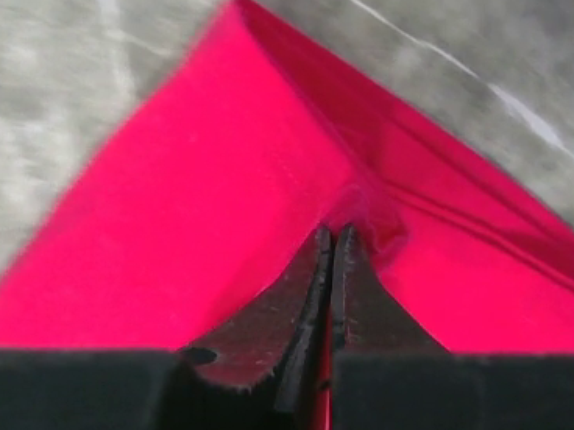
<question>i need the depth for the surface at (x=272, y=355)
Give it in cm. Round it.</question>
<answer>Its depth is about 8 centimetres.</answer>
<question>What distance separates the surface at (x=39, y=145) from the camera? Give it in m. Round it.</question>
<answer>Roughly 0.22 metres from the viewpoint.</answer>
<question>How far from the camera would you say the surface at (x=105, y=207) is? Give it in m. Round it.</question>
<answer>It's roughly 0.22 metres from the lens.</answer>
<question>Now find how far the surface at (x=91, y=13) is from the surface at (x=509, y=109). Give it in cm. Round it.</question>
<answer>About 14 centimetres.</answer>
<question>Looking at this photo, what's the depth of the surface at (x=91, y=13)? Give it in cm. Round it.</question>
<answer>About 21 centimetres.</answer>
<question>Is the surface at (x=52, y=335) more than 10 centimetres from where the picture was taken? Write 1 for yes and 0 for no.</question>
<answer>1</answer>
